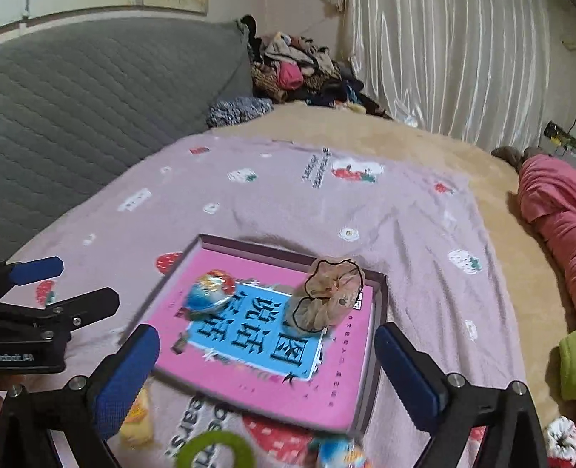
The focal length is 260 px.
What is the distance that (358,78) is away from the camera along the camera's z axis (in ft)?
6.47

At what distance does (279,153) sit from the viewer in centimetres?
74.5

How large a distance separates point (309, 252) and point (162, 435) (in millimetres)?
339

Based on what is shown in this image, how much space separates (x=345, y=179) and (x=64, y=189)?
2.548 feet

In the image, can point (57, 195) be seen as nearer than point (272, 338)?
No

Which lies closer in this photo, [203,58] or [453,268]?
[453,268]

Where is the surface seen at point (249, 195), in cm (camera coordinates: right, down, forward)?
(-8.2, -8.2, 55.3)

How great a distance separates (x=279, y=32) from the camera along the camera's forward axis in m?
1.54

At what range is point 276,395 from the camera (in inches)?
9.85

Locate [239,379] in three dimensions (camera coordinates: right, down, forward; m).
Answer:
(-0.054, 0.167, 0.263)

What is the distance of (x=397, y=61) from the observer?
1.77 metres

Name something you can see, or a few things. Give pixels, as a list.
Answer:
- green ring (214,461)

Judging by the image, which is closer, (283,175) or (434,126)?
(283,175)

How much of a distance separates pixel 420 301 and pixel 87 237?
0.63 meters

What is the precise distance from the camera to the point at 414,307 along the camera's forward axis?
340 mm

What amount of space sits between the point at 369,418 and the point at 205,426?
0.17 metres

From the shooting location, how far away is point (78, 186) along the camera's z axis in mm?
575

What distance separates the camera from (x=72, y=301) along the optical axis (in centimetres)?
10.8
